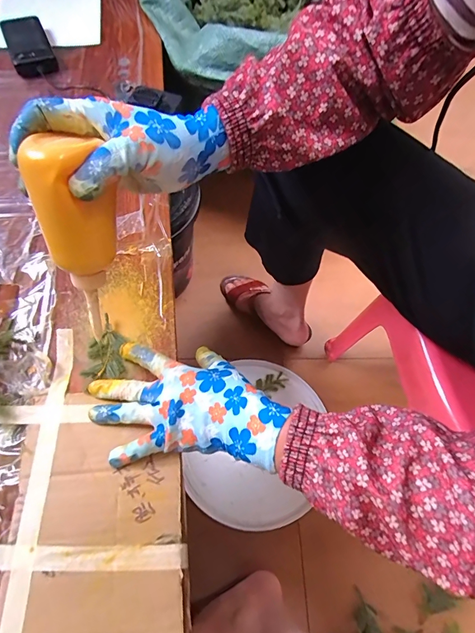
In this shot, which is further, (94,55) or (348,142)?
(94,55)

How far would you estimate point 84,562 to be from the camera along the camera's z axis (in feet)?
0.99

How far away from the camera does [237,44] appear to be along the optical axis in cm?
62.1

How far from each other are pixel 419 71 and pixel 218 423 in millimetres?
346

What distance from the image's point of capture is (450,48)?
281 mm

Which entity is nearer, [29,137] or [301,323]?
[29,137]

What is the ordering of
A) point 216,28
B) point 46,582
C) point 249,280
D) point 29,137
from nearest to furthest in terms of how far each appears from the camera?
point 29,137
point 46,582
point 216,28
point 249,280

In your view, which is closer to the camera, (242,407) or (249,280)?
(242,407)

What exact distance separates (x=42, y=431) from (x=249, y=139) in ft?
1.11

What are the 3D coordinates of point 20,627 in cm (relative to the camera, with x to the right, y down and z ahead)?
(-17.3, 24.8, 27.9)

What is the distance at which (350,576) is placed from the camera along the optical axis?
2.090 ft

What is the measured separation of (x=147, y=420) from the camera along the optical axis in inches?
13.64

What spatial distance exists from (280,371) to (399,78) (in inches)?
20.92

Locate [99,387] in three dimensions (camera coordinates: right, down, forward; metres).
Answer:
(-0.142, 0.073, 0.364)

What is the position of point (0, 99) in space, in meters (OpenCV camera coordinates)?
(-0.392, -0.358, 0.582)

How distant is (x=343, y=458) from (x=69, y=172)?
281mm

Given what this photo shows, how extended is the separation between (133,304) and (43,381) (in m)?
0.13

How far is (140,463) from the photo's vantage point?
1.128ft

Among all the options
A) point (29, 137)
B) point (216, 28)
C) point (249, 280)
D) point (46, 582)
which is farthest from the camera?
point (249, 280)

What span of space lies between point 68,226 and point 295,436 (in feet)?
0.79

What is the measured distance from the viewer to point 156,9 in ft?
2.35

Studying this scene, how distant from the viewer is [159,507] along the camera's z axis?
327mm

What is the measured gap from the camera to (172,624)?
0.29 m
